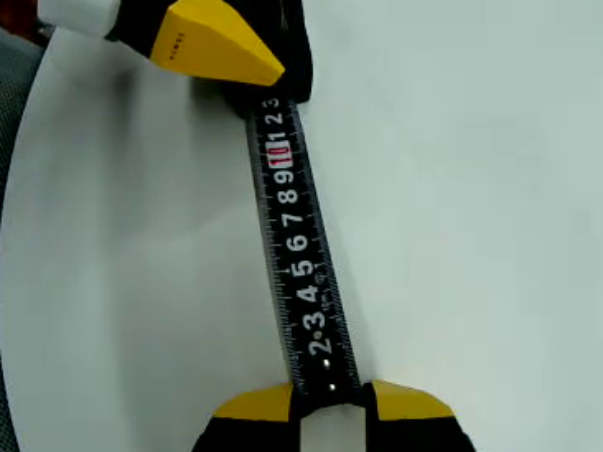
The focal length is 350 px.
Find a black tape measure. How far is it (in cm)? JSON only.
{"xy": [315, 332], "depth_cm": 11.6}
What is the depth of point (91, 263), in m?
0.144
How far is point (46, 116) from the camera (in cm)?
18.0
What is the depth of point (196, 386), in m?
0.125
